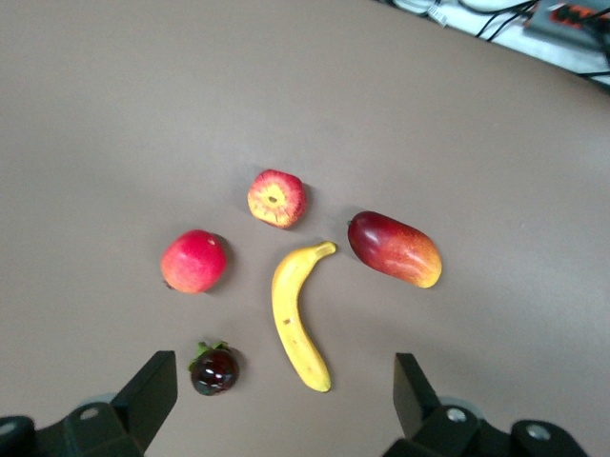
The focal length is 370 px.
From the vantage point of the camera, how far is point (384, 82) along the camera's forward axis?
1.527 feet

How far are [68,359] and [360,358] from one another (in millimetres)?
423

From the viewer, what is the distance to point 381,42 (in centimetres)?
46.4

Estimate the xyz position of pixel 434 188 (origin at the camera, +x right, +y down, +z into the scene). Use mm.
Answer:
(158, -55, 462)

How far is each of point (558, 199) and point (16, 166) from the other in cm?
73.4

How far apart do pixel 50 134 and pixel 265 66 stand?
326mm

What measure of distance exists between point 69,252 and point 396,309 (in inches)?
18.39

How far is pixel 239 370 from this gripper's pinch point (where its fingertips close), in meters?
0.37

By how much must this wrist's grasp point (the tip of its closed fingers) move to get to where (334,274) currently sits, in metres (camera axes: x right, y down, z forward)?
(0.044, -0.007, 0.319)

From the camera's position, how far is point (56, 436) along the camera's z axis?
10.1 centimetres

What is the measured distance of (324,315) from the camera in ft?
1.59

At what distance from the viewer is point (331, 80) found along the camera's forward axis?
1.555 feet

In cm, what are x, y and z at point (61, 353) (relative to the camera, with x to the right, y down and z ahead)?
(-36.1, 17.7, 53.5)

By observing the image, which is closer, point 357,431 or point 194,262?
point 194,262

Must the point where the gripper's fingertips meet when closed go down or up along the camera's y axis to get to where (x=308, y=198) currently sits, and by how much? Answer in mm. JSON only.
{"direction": "up", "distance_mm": 107}

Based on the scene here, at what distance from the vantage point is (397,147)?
0.47 meters

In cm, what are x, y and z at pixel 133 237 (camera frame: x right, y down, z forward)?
(-24.4, 0.7, 51.6)

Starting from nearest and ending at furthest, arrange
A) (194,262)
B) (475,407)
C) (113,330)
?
(194,262) < (475,407) < (113,330)

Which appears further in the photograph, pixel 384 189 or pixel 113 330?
pixel 113 330

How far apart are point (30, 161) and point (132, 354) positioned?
31.6 cm

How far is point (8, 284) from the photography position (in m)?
0.54

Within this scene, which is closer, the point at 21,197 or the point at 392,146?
the point at 392,146

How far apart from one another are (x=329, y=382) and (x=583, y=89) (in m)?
0.47

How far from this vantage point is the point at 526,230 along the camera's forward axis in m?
0.45

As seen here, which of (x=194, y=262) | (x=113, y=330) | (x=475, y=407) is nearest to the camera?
(x=194, y=262)

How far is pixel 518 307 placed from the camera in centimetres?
45.4

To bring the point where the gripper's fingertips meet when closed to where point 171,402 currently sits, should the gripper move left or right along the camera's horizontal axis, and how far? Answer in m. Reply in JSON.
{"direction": "left", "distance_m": 0.044}
